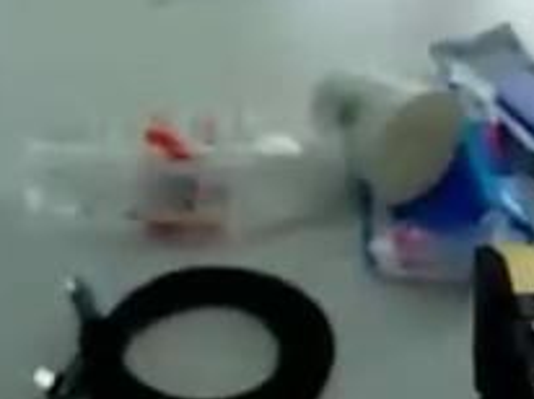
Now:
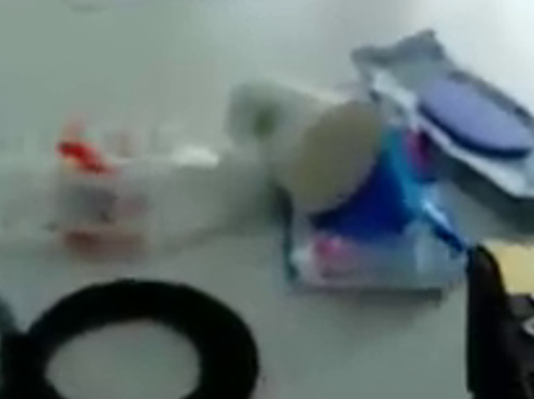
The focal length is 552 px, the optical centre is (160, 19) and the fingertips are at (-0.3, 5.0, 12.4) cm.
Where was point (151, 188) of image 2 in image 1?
[232, 178]
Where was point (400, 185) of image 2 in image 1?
[478, 177]
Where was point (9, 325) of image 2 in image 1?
[90, 310]
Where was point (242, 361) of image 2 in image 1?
[319, 348]
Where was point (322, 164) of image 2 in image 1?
[401, 156]
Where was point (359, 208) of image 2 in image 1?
[438, 199]
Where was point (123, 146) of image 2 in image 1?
[209, 134]
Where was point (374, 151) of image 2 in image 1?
[453, 143]
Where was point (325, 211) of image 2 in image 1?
[404, 201]
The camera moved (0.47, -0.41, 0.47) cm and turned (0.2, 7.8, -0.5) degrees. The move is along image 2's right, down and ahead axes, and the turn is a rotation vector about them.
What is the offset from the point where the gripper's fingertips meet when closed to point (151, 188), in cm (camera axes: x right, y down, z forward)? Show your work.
Match in image 1: (232, 178)
Lens distortion: too large to triangulate
Depth by eye ≈ 27.0 cm
Right of the camera ≈ -0.4 cm
Down from the camera ≈ 8.6 cm
Offset = (right, down, depth) − fingertips = (-0.4, 8.6, 27.0) − (-0.3, 5.0, 12.4) = (-0.1, 3.6, 14.6) cm
If I closed now, would that point be between the fingertips? no
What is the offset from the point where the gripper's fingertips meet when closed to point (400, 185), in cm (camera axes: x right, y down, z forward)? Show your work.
Match in image 1: (478, 177)
Lens distortion: too large to triangulate
Depth by eye ≈ 26.4 cm
Right of the camera ≈ 12.8 cm
Down from the camera ≈ 8.8 cm
Offset = (right, down, depth) − fingertips = (12.8, 8.8, 26.4) − (-0.3, 5.0, 12.4) = (13.1, 3.8, 14.0) cm
If I closed now, would that point be between the fingertips? no
